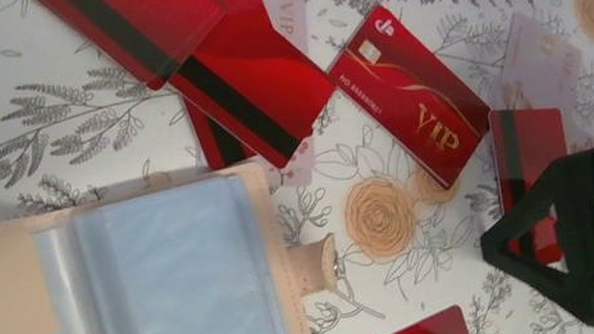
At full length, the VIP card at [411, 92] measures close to 8.8 cm.
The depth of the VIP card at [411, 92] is 28.2 cm.
